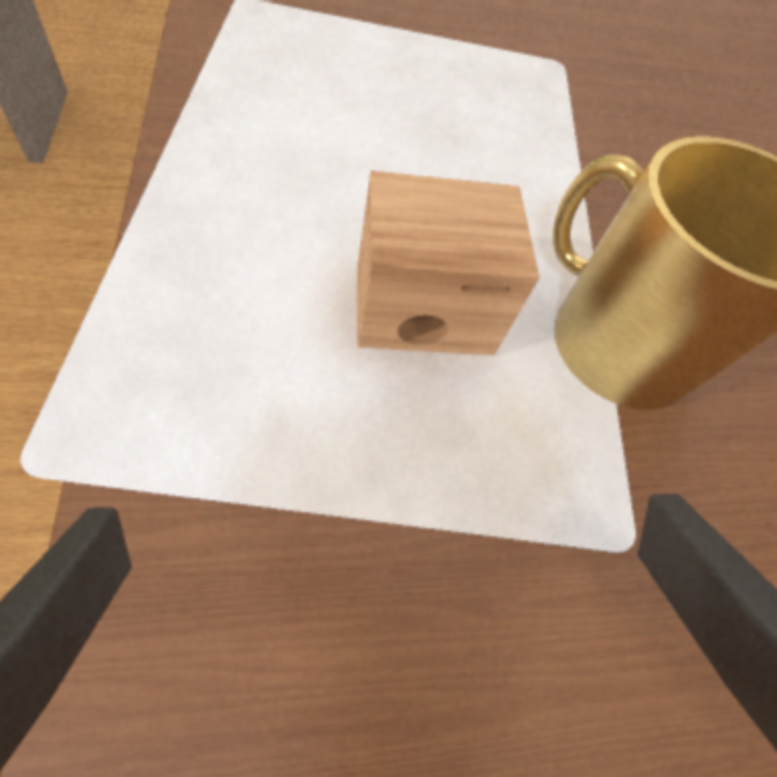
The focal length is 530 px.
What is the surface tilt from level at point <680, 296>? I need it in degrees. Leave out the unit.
89
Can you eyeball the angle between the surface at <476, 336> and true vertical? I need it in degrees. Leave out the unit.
0
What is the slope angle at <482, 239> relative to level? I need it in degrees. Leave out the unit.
0
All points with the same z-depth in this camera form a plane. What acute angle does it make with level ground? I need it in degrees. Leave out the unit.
31
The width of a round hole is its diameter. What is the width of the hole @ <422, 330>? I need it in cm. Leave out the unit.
2.6
